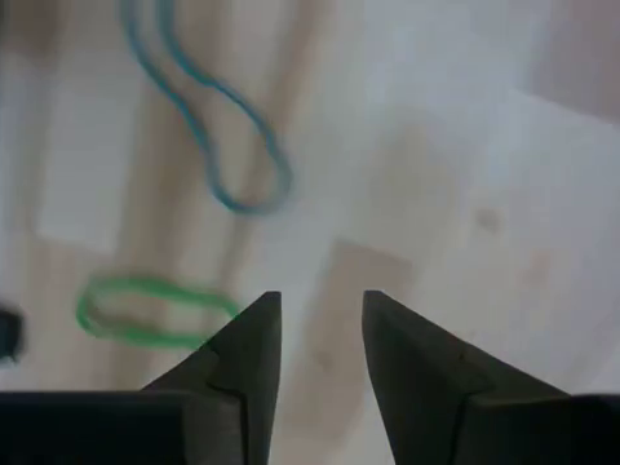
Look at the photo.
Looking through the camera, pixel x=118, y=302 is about 0.184 m away.
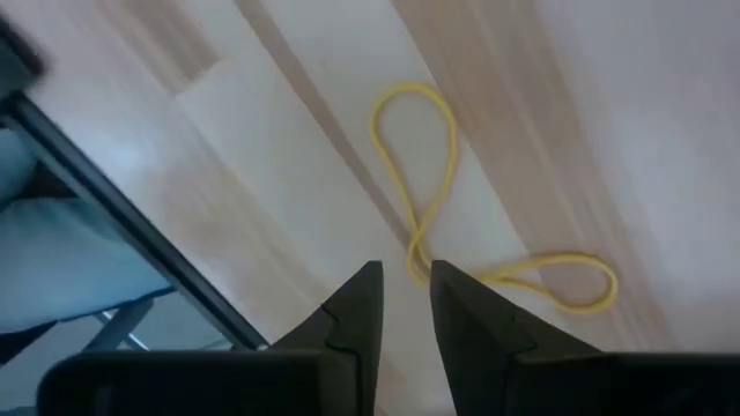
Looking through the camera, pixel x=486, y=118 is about 0.135 m away.
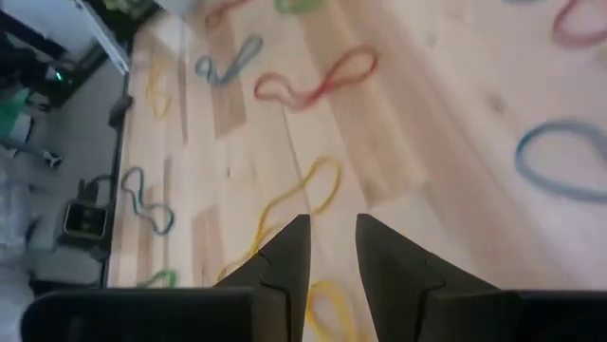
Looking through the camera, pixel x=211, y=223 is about 0.299 m away.
